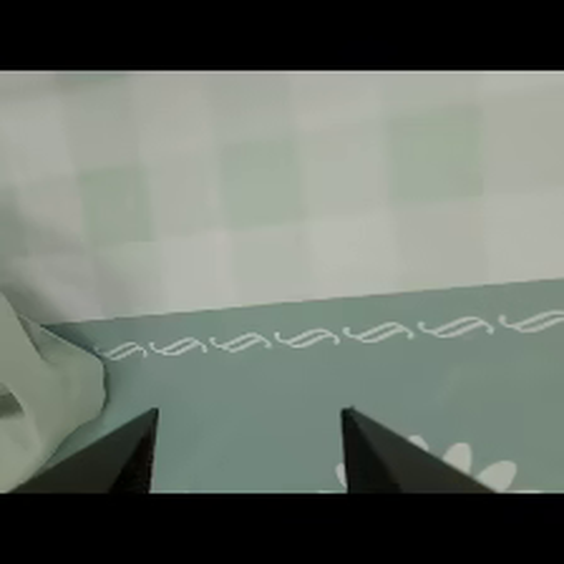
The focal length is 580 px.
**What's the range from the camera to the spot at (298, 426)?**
about 12.2 inches

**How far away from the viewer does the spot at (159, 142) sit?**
about 11.4 inches

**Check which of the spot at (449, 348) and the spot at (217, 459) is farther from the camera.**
the spot at (217, 459)

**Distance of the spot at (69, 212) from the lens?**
about 12.3 inches

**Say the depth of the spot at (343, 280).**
about 11.1 inches

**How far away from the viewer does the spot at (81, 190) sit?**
about 12.1 inches

